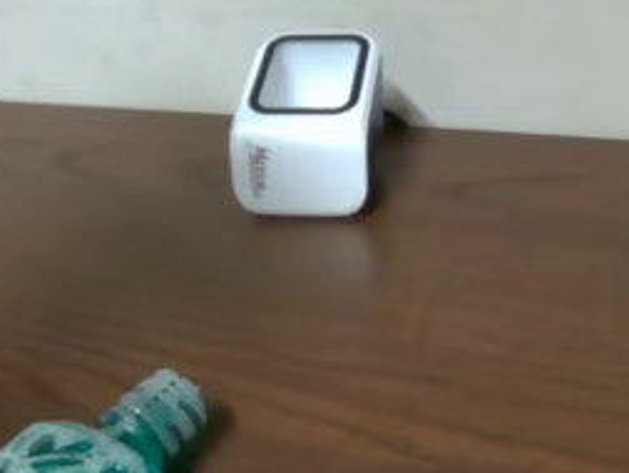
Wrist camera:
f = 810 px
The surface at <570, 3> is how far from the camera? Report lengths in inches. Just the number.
21.3

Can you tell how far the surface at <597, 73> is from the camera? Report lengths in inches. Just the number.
22.0

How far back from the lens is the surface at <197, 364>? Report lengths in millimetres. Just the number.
401

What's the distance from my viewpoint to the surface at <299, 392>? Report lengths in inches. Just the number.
14.8

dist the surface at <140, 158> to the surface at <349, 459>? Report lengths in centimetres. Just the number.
36.1

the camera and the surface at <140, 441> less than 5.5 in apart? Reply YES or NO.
NO.

